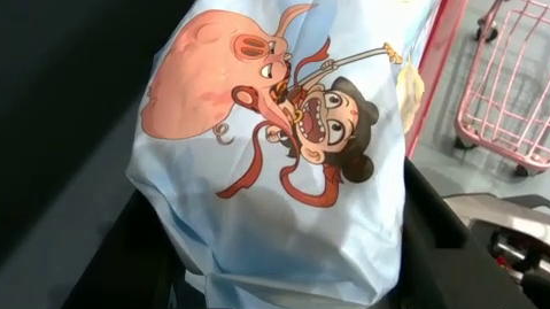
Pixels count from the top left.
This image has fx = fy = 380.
Q: Distance of point (485, 46) from the lens?
(A) 0.48 m
(B) 0.82 m
(C) 1.41 m
A: C
Q: Quick check: how far is point (167, 15) from point (479, 33)?
(A) 1.45 m
(B) 0.91 m
A: A
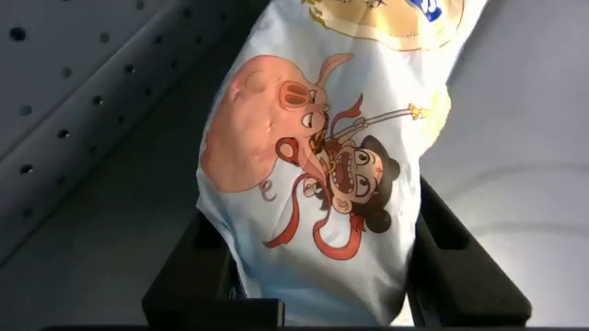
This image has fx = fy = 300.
Q: Distance of point (505, 248) from the lens?
(A) 0.33 m
(B) 0.04 m
(C) 0.08 m
(D) 0.17 m
A: D
Q: Quick check: how far is point (461, 153) from point (150, 28)?
(A) 1.45 m
(B) 0.39 m
(C) 0.75 m
(D) 0.20 m
A: D
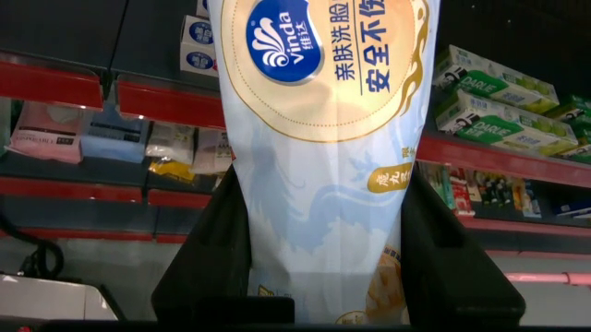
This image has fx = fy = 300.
Q: Distance of point (510, 198) from the lens?
(A) 1.02 m
(B) 0.48 m
(C) 0.22 m
(D) 0.10 m
A: A
Q: Quick check: how far is point (560, 63) from point (498, 96)?
(A) 1.32 m
(B) 0.64 m
(C) 2.72 m
(D) 0.31 m
A: D
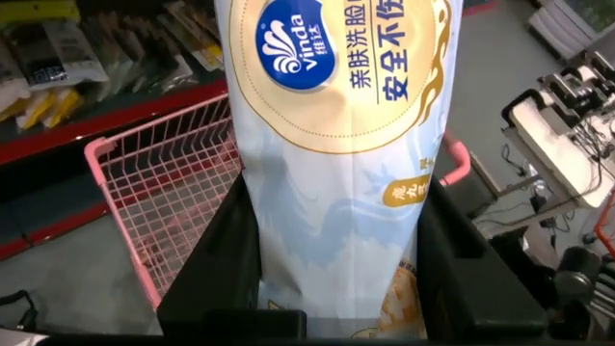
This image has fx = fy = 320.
Q: Distance of point (57, 123) from the lens?
(A) 0.44 m
(B) 0.73 m
A: B
Q: Quick check: how far is point (499, 28) from point (57, 123)?
(A) 1.04 m
(B) 1.86 m
(C) 3.33 m
(D) 0.58 m
A: C
